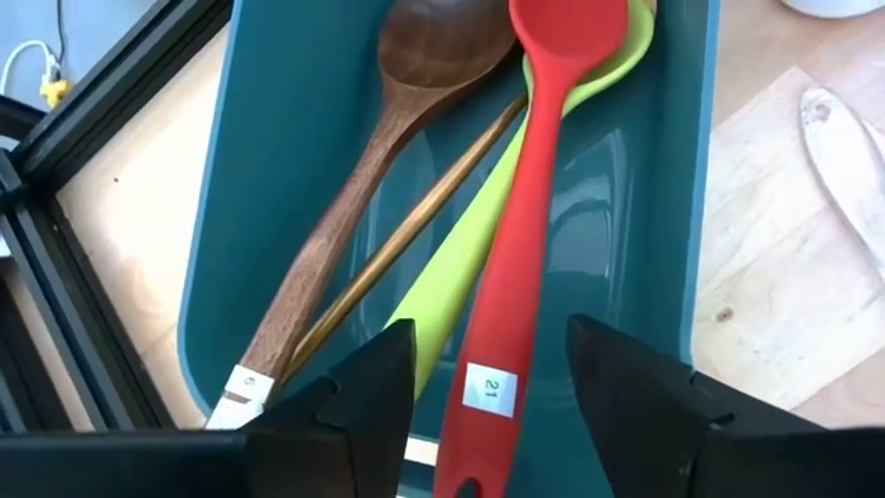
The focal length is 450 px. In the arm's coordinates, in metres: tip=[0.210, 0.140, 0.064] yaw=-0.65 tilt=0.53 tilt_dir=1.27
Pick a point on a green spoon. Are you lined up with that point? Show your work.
Green spoon: at (432, 305)
Going straight down, the gripper lands at: (487, 331)
Error right in the image ≈ -0.015 m
Error up in the image ≈ 0.008 m
Image right, in the arm's axes = (cos(yaw), sin(yaw)) = (cos(-0.65), sin(-0.65)) = (0.796, -0.605)
Image up, in the arm's axes = (-sin(yaw), cos(yaw)) = (0.605, 0.796)
Move = error right × image right + error up × image up = -0.015 × (0.796, -0.605) + 0.008 × (0.605, 0.796) = (-0.007, 0.015) m
Target = tip + move = (0.210, 0.140) + (-0.007, 0.015) = (0.203, 0.155) m
Distance to move = √((-0.007)² + 0.015²) = 0.017 m
Lined up (within 0.02 m)? 0.017 < 0.02, so yes
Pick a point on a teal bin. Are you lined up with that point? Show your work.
Teal bin: at (299, 98)
Going straight down, the gripper lands at: (487, 331)
Error right in the image ≈ -0.069 m
Error up in the image ≈ 0.082 m
Image right, in the arm's axes = (cos(yaw), sin(yaw)) = (cos(-0.65), sin(-0.65)) = (0.796, -0.605)
Image up, in the arm's axes = (-sin(yaw), cos(yaw)) = (0.605, 0.796)
Move = error right × image right + error up × image up = -0.069 × (0.796, -0.605) + 0.082 × (0.605, 0.796) = (-0.005, 0.107) m
Target = tip + move = (0.210, 0.140) + (-0.005, 0.107) = (0.205, 0.247) m
Distance to move = √((-0.005)² + 0.107²) = 0.107 m
Lined up (within 0.02 m)? 0.107 ≥ 0.02, so no
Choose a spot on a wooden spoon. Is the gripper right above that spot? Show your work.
Wooden spoon: at (447, 39)
Going straight down, the gripper lands at: (487, 331)
Error right in the image ≈ -0.019 m
Error up in the image ≈ 0.112 m
Image right, in the arm's axes = (cos(yaw), sin(yaw)) = (cos(-0.65), sin(-0.65)) = (0.796, -0.605)
Image up, in the arm's axes = (-sin(yaw), cos(yaw)) = (0.605, 0.796)
Move = error right × image right + error up × image up = -0.019 × (0.796, -0.605) + 0.112 × (0.605, 0.796) = (0.053, 0.101) m
Target = tip + move = (0.210, 0.140) + (0.053, 0.101) = (0.263, 0.241) m
Distance to move = √(0.053² + 0.101²) = 0.114 m
Lined up (within 0.02 m)? 0.114 ≥ 0.02, so no
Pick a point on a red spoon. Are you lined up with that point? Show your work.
Red spoon: at (570, 29)
Going straight down, the gripper lands at: (487, 331)
Error right in the image ≈ 0.026 m
Error up in the image ≈ 0.099 m
Image right, in the arm's axes = (cos(yaw), sin(yaw)) = (cos(-0.65), sin(-0.65)) = (0.796, -0.605)
Image up, in the arm's axes = (-sin(yaw), cos(yaw)) = (0.605, 0.796)
Move = error right × image right + error up × image up = 0.026 × (0.796, -0.605) + 0.099 × (0.605, 0.796) = (0.081, 0.063) m
Target = tip + move = (0.210, 0.140) + (0.081, 0.063) = (0.291, 0.203) m
Distance to move = √(0.081² + 0.063²) = 0.103 m
Lined up (within 0.02 m)? 0.103 ≥ 0.02, so no
